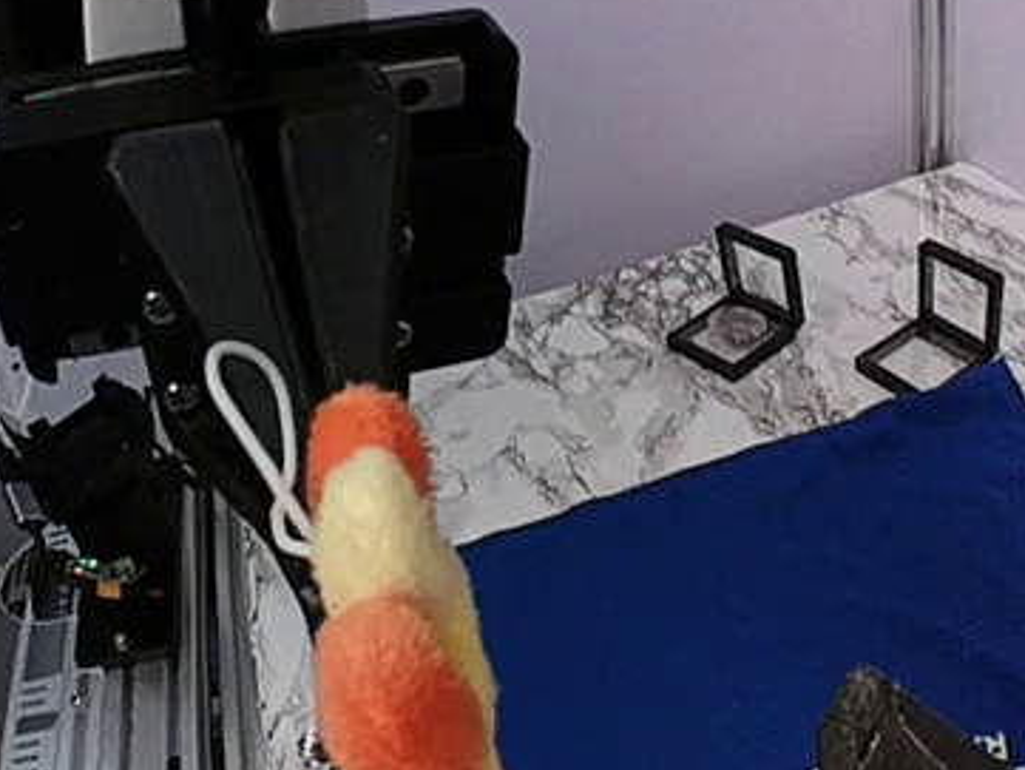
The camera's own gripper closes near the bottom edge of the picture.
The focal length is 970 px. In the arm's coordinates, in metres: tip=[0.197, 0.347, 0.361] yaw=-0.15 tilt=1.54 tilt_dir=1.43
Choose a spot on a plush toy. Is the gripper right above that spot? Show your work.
Plush toy: pixel (398, 694)
Spot straight below the gripper: (405, 749)
Offset right in the picture ≈ 0.007 m
Offset up in the picture ≈ -0.019 m (measured in the arm's xy plane; from this camera angle, the point appears above the landing spot)
Picture right, in the arm's axes = (cos(yaw), sin(yaw)) = (cos(-0.15), sin(-0.15)) = (0.989, -0.149)
Picture up, in the arm's axes = (-sin(yaw), cos(yaw)) = (0.149, 0.989)
Move = offset right × picture right + offset up × picture up = 0.007 × (0.989, -0.149) + (-0.019) × (0.149, 0.989) = (0.004, -0.020) m
Target = tip + move = (0.197, 0.347) + (0.004, -0.020) = (0.201, 0.327) m
Distance to move = √(0.004² + (-0.020)²) = 0.02040 m
Lined up (within 0.02 m)? 0.02040 ≥ 0.02, so no
